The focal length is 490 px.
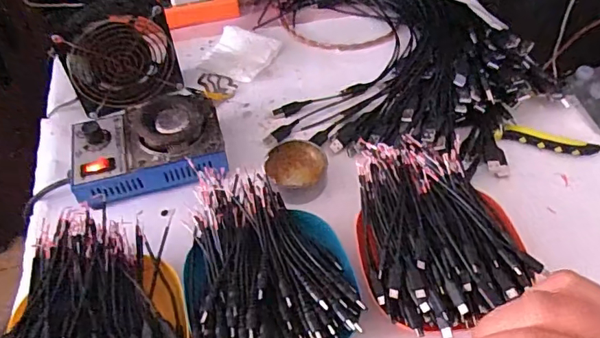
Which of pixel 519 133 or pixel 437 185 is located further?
pixel 519 133

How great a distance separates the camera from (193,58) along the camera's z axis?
2.137 feet

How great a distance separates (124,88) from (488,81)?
407mm

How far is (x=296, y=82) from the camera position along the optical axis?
0.613m

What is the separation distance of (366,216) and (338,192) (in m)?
0.077

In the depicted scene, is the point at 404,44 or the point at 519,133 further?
the point at 404,44

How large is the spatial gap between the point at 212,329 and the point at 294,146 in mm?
215

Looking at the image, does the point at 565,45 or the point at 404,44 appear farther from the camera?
the point at 565,45

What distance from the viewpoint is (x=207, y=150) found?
0.493 meters

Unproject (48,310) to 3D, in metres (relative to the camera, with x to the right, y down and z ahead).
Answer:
(-0.188, 0.106, 0.367)

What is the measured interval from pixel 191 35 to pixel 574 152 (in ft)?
1.603

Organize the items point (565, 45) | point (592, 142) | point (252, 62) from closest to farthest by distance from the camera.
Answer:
point (592, 142)
point (252, 62)
point (565, 45)

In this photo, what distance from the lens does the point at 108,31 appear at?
540mm

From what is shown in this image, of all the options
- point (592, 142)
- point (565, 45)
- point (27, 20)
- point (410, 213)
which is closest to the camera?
point (410, 213)

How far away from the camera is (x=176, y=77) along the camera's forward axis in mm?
603

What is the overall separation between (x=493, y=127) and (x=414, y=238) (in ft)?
0.632

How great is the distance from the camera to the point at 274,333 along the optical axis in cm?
36.1

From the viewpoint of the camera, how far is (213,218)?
42.5 centimetres

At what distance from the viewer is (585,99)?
1.002 metres

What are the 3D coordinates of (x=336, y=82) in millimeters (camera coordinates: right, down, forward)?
(46, -109, 615)

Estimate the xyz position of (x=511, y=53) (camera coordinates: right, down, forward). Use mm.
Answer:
(235, -128, 548)

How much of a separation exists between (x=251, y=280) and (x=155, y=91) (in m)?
0.303

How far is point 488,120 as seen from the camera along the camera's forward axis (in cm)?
52.6
